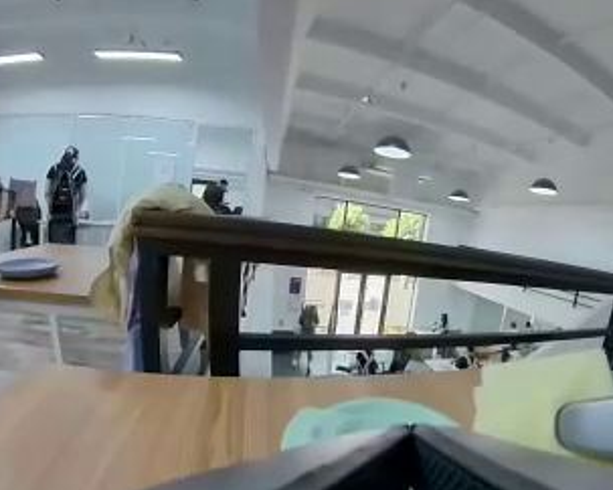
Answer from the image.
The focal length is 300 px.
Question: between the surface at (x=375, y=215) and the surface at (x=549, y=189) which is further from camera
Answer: The surface at (x=375, y=215).

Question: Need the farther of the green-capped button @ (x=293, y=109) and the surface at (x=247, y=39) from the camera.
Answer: Green-capped button not found.

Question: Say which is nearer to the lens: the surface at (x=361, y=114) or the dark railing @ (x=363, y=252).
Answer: The dark railing @ (x=363, y=252).

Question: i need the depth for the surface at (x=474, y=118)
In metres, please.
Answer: Around 4.92 m.

